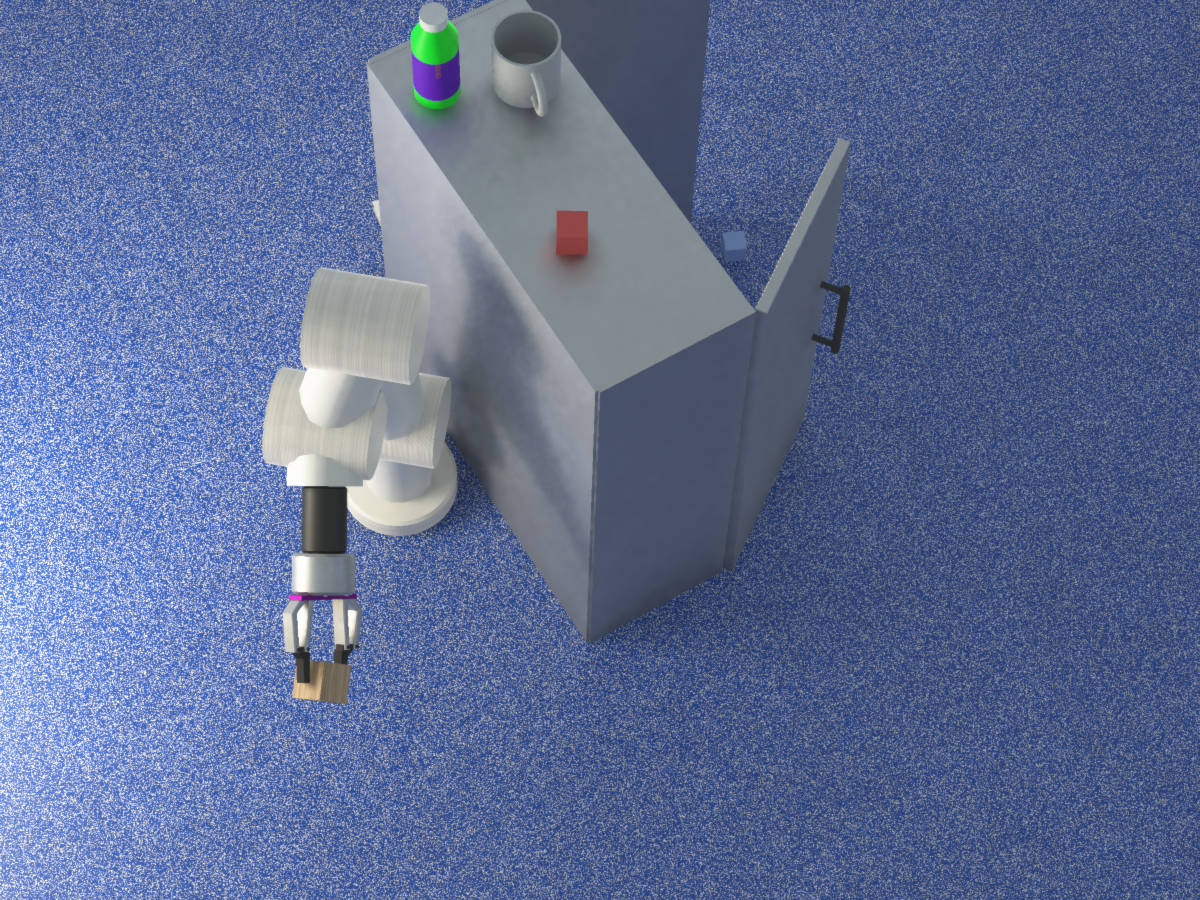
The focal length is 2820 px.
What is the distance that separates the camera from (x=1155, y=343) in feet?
11.976

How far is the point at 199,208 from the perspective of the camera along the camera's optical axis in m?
3.722

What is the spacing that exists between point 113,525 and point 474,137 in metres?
0.780

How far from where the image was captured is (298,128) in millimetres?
3786

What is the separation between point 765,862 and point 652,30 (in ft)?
3.230

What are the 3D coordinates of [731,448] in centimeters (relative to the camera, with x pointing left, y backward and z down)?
(-14.9, -319.2, -0.2)

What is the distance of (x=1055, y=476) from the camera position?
11.657ft

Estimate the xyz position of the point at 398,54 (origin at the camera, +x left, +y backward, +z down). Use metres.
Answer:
(0.221, -3.093, -0.434)

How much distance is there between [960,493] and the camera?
353.9 cm

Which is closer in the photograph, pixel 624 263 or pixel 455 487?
pixel 624 263

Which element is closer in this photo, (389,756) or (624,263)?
(624,263)

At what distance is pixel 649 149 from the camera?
138.76 inches

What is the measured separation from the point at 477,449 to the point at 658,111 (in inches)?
18.54

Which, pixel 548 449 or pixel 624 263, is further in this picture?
pixel 548 449

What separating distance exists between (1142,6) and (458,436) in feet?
3.853

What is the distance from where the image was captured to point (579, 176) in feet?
9.910

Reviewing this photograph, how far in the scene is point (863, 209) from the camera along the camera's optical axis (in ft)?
12.276

